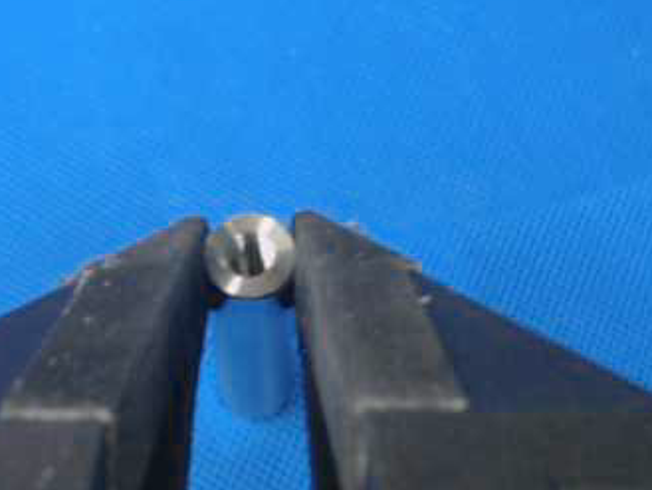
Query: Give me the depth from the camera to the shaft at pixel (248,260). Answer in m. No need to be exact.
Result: 0.16 m
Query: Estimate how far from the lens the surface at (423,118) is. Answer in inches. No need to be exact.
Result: 9 in
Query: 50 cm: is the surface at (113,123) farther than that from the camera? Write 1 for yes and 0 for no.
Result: 0
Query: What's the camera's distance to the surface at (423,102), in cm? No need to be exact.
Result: 23 cm
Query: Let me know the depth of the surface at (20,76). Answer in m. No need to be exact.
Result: 0.22 m
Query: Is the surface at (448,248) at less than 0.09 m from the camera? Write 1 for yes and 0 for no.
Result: 0
